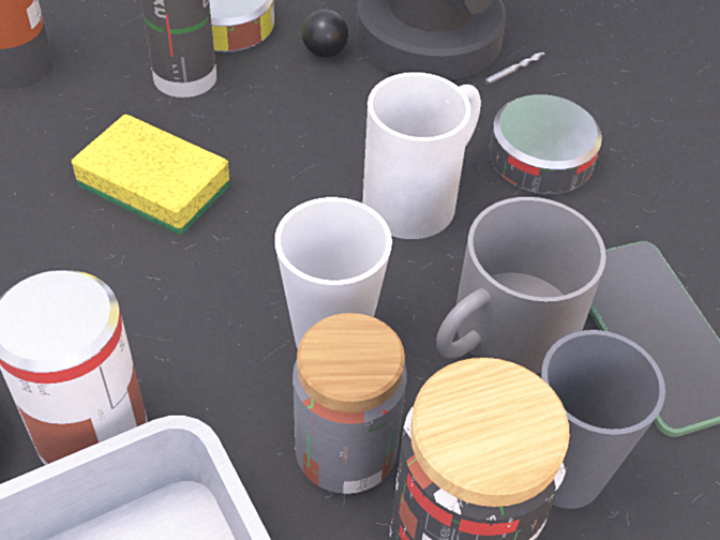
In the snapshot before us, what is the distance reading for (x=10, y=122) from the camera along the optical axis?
0.784 meters

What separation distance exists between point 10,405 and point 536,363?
0.335 meters

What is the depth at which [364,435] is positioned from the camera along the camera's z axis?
0.531m

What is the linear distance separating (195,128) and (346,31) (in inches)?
6.17

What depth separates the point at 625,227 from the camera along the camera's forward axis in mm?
735

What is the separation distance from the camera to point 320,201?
23.73 inches

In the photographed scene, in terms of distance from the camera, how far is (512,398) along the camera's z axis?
0.459 meters

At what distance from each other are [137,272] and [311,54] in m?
0.275

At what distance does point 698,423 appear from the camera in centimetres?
61.6

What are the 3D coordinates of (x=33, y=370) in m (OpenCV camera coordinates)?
(-0.163, 0.050, 0.496)

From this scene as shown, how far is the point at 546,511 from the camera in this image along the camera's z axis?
0.465 meters

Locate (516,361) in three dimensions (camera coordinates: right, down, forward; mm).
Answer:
(103, 60, 636)

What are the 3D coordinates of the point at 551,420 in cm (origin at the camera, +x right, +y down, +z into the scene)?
(8.9, 7.0, 45.2)

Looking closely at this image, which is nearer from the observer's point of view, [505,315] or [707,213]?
[505,315]

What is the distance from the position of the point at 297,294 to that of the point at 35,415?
0.521ft

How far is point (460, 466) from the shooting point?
43.5 cm

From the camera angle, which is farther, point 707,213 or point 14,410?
point 707,213

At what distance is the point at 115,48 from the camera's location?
0.848 metres

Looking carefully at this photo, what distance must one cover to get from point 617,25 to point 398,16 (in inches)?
8.63

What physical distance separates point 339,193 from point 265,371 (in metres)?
0.170
